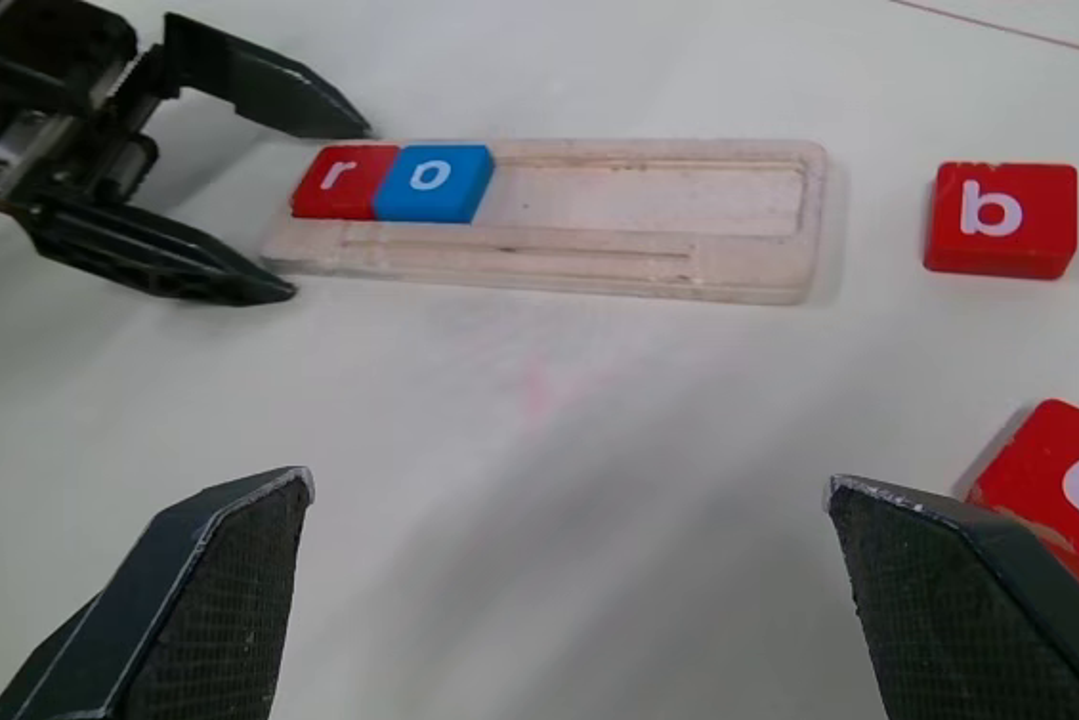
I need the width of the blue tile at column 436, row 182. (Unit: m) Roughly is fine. I'd say 0.03 metres.
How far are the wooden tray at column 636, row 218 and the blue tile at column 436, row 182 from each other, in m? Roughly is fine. Somewhere around 0.06 metres.
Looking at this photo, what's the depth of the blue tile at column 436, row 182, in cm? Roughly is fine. Roughly 23 centimetres from the viewpoint.
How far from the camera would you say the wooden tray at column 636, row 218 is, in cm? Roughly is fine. Close to 22 centimetres.
